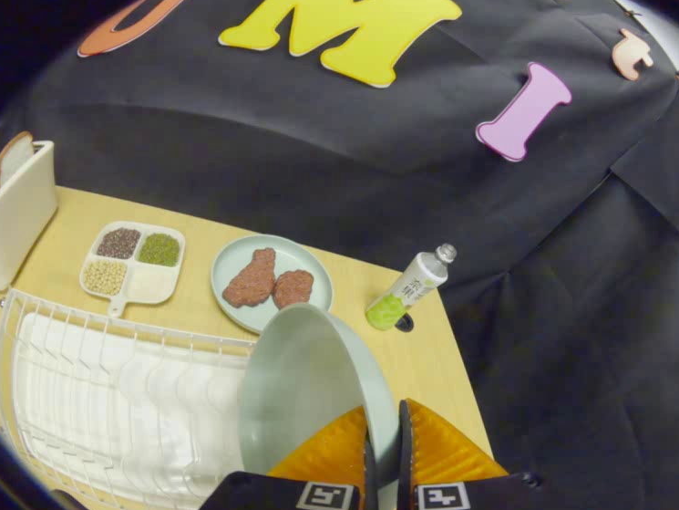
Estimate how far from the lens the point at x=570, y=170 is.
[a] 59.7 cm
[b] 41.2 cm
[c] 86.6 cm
[a] 59.7 cm
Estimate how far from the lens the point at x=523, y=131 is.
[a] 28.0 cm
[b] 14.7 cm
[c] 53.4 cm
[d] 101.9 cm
[c] 53.4 cm
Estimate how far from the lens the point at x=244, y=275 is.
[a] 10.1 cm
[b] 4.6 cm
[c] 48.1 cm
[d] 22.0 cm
[c] 48.1 cm
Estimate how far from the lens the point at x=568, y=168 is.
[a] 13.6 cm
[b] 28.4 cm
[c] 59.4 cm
[c] 59.4 cm
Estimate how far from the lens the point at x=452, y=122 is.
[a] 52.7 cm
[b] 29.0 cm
[a] 52.7 cm
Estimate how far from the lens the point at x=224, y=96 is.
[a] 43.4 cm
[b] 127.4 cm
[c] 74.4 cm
[a] 43.4 cm
